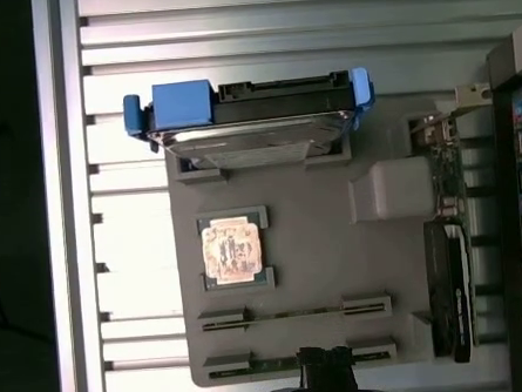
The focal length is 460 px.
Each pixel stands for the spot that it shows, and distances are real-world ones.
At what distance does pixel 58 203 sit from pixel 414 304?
0.294 m

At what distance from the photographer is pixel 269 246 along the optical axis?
14.17 inches

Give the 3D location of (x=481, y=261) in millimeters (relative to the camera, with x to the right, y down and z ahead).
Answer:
(177, 52, 357)

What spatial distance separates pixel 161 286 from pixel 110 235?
0.189 ft

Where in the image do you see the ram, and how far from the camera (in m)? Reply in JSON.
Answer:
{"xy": [278, 365], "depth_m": 0.345}

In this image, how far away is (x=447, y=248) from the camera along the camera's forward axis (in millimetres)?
282

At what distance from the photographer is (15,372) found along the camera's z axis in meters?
1.202

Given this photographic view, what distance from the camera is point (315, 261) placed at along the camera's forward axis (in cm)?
35.7

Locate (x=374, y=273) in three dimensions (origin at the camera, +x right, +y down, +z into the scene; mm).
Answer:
(89, 60, 354)

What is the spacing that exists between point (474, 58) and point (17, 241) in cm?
118.6

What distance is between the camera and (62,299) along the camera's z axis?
14.83 inches

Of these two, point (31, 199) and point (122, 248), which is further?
point (31, 199)

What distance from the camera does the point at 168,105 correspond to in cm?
21.7

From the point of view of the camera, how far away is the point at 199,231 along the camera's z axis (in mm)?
354

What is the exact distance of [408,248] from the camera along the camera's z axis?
0.353 meters

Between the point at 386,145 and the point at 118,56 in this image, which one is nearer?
the point at 386,145

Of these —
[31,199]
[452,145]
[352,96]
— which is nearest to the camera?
[352,96]

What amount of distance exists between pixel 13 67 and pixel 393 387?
127.1 centimetres
